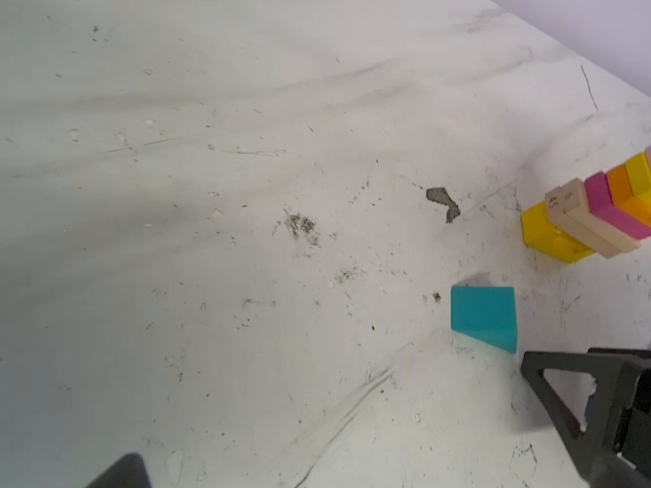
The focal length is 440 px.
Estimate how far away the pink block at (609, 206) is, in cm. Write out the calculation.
Actual span ≈ 6.0 cm
Opposite edges: (586, 179), (637, 239)
Span in the image = √((637 − 586)² + (239 − 179)²) = 79 px
Depth = focal length × actual span ÷ span in the image = 440 × 6.0 ÷ 79 = 33.4 cm
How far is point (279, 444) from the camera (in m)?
0.198
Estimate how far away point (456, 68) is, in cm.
40.9
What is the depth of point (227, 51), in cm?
26.9
